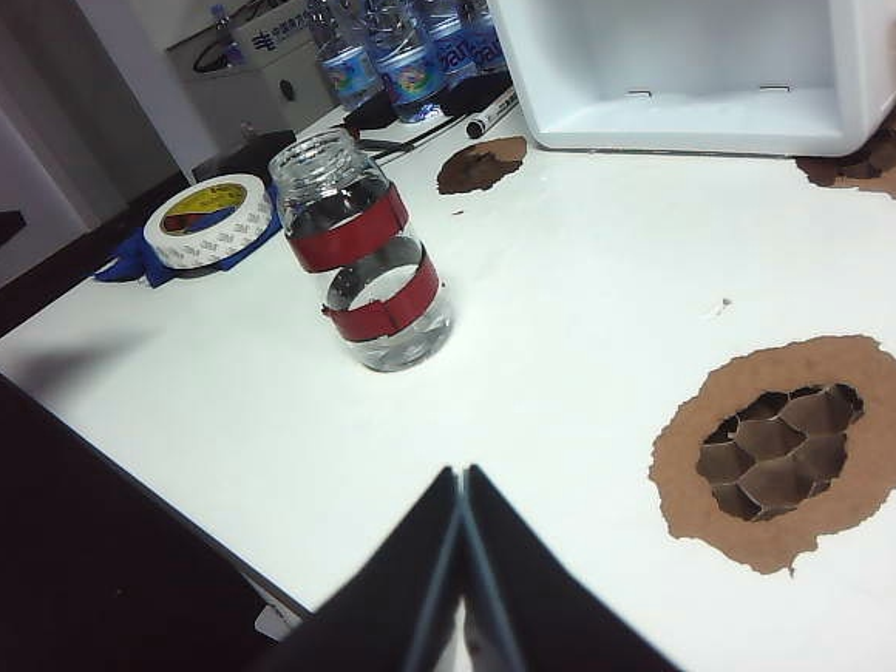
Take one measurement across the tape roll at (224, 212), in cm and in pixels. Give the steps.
Actual size ~ 11.0 cm
Edge pixels: (154, 249), (266, 194)
Size in the image = sqrt((266 - 154)**2 + (249 - 194)**2) = 125 px
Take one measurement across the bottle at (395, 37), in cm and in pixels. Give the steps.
Actual size ~ 6.0 cm
Edge pixels: (370, 49), (423, 25)
Size in the image = sqrt((423 - 370)**2 + (49 - 25)**2) = 58 px
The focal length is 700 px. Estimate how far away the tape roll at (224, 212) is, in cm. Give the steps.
Distance from the camera = focal length * actual size / size in the image = 700 * 11.0 / 125 = 61.6 cm
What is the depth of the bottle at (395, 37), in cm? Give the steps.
Distance from the camera = focal length * actual size / size in the image = 700 * 6.0 / 58 = 72.4 cm
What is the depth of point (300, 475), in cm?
36.4
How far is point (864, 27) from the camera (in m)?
0.36
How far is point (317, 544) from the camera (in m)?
0.32
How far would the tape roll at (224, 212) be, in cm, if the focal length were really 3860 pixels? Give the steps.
Distance from the camera = focal length * actual size / size in the image = 3860 * 11.0 / 125 = 339.7 cm
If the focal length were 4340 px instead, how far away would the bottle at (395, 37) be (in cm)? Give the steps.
Distance from the camera = focal length * actual size / size in the image = 4340 * 6.0 / 58 = 449.0 cm
